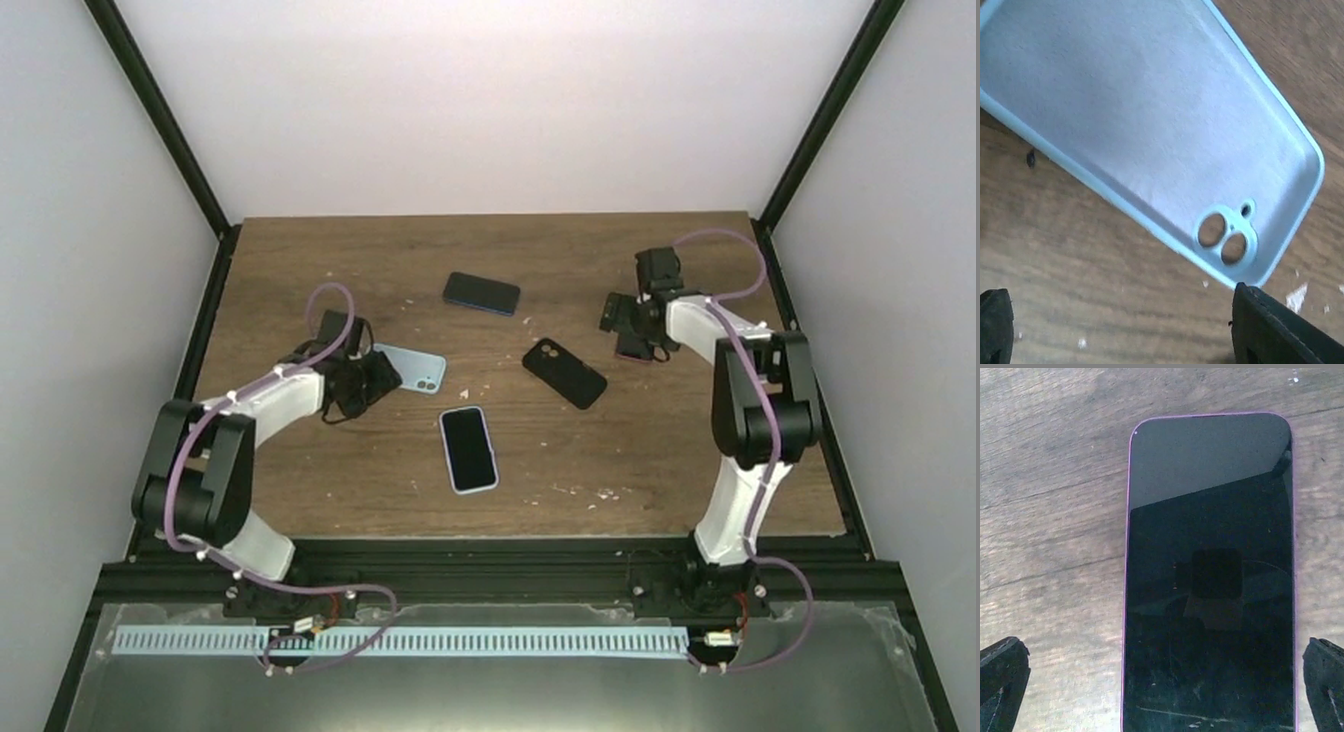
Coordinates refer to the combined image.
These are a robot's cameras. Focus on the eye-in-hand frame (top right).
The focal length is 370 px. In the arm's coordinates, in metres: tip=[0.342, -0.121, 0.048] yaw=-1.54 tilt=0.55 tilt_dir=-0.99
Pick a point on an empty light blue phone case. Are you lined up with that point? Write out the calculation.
Empty light blue phone case: pixel (1135, 108)
Where the gripper would land: (1070, 258)
Offset right in the picture ≈ 0.026 m
Offset up in the picture ≈ 0.052 m
Picture right, in the arm's axes = (cos(yaw), sin(yaw)) = (cos(-1.54), sin(-1.54)) = (0.031, -1.000)
Picture up, in the arm's axes = (-sin(yaw), cos(yaw)) = (1.000, 0.031)
Move = offset right × picture right + offset up × picture up = 0.026 × (0.031, -1.000) + 0.052 × (1.000, 0.031) = (0.053, -0.024) m
Target = tip + move = (0.342, -0.121) + (0.053, -0.024) = (0.395, -0.145) m
Distance to move = √(0.053² + (-0.024)²) = 0.058 m
Lined up (within 0.02 m)? 0.058 ≥ 0.02, so no
